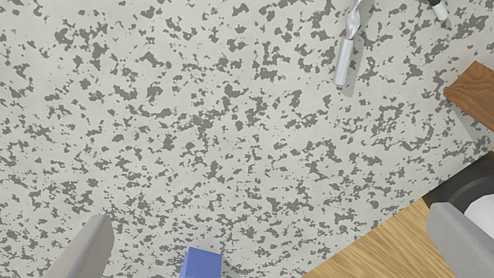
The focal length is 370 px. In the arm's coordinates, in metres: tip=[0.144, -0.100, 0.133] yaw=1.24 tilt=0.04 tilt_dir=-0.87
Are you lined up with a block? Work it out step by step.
Block: pixel (486, 96)
Going straight down, the gripper lands at: (251, 38)
Error right in the image ≈ 0.180 m
Error up in the image ≈ -0.040 m
Image right, in the arm's axes = (cos(yaw), sin(yaw)) = (cos(1.24), sin(1.24)) = (0.325, 0.946)
Image up, in the arm's axes = (-sin(yaw), cos(yaw)) = (-0.946, 0.325)
Move = error right × image right + error up × image up = 0.180 × (0.325, 0.946) + (-0.040) × (-0.946, 0.325) = (0.096, 0.157) m
Target = tip + move = (0.144, -0.100) + (0.096, 0.157) = (0.240, 0.057) m
Length of the move = √(0.096² + 0.157²) = 0.184 m
Lined up (within 0.02 m)? 0.184 ≥ 0.02, so no
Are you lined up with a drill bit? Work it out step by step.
Drill bit: pixel (351, 29)
Going straight down, the gripper lands at: (251, 38)
Error right in the image ≈ 0.078 m
Error up in the image ≈ 0.007 m
Image right, in the arm's axes = (cos(yaw), sin(yaw)) = (cos(1.24), sin(1.24)) = (0.325, 0.946)
Image up, in the arm's axes = (-sin(yaw), cos(yaw)) = (-0.946, 0.325)
Move = error right × image right + error up × image up = 0.078 × (0.325, 0.946) + 0.007 × (-0.946, 0.325) = (0.019, 0.076) m
Target = tip + move = (0.144, -0.100) + (0.019, 0.076) = (0.163, -0.024) m
Length of the move = √(0.019² + 0.076²) = 0.078 m
Lined up (within 0.02 m)? 0.078 ≥ 0.02, so no
